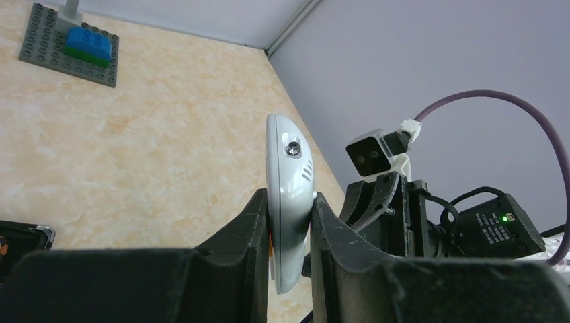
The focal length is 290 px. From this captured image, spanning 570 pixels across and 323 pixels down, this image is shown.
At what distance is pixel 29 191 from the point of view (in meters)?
0.364

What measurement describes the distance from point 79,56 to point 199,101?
0.743 ft

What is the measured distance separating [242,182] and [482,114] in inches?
22.96

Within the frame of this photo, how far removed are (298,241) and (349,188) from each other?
18.0cm

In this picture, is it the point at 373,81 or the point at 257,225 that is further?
the point at 373,81

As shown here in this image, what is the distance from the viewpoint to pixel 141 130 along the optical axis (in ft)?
1.680

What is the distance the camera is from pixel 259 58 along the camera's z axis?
914 millimetres

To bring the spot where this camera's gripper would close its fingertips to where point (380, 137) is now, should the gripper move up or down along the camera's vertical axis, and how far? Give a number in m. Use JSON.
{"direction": "up", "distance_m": 0.044}

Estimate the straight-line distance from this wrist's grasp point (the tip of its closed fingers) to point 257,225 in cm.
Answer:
5.1

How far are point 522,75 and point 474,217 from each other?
0.538 metres

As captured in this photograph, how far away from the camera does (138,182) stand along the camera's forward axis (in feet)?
1.522

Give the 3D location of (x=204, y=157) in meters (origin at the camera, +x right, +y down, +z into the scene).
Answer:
(-0.169, -0.007, 0.578)

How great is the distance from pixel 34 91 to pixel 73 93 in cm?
4.8

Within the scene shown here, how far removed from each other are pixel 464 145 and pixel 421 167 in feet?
0.385

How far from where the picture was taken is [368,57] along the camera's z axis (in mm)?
825

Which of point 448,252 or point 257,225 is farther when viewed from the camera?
point 448,252

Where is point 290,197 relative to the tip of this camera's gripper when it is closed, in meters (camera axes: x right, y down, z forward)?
(0.000, -0.006, -0.038)

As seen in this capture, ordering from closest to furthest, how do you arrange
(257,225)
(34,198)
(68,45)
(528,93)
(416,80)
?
(257,225) → (34,198) → (68,45) → (528,93) → (416,80)

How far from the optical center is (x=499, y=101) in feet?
2.166

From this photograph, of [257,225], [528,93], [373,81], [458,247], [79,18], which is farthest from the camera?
[373,81]

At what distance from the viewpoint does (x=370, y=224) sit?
0.231 meters

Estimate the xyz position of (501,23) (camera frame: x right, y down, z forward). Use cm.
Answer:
(46.8, -30.6, 63.5)

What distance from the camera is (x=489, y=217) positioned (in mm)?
268

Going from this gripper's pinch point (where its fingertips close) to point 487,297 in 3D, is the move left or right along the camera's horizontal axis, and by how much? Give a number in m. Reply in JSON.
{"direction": "right", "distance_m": 0.021}

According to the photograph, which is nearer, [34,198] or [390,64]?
[34,198]

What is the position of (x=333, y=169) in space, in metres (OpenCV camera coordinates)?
(0.136, 0.026, 0.901)

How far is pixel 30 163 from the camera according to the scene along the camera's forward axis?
0.377 metres
